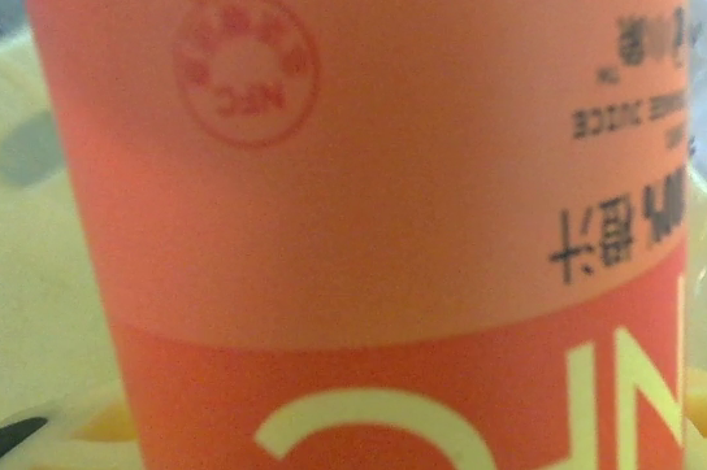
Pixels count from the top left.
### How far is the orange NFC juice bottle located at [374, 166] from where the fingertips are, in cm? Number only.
6.0

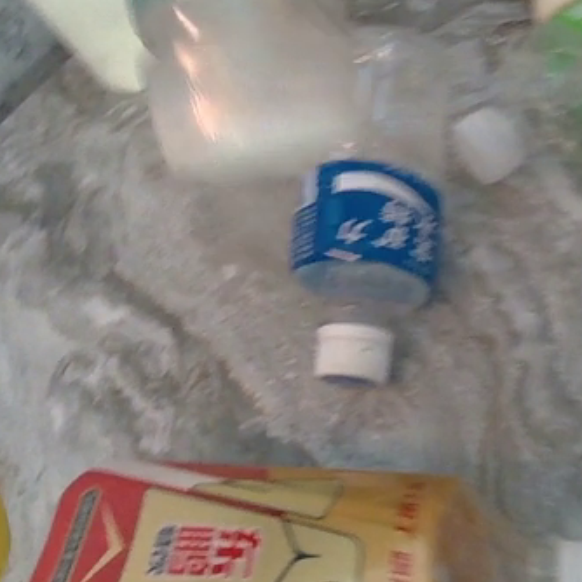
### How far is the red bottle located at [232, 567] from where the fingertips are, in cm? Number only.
12.0

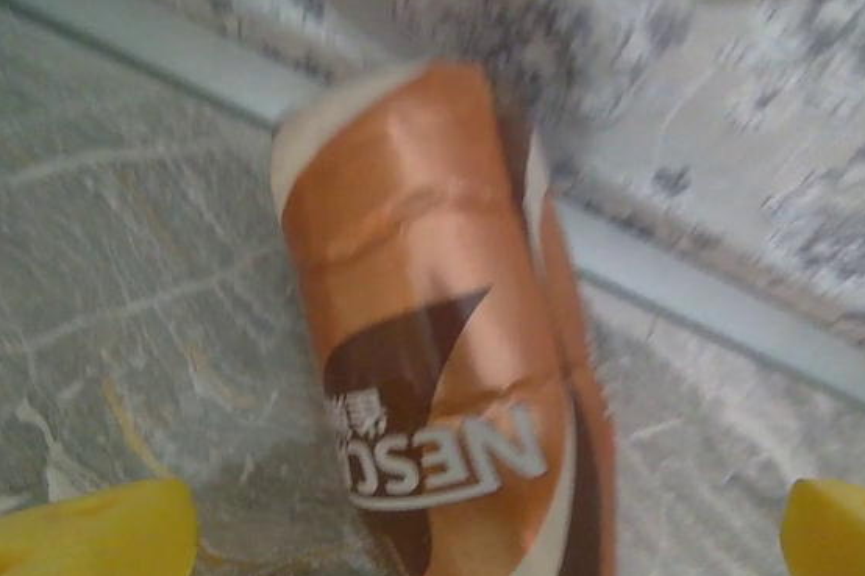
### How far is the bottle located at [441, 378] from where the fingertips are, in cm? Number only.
2.3

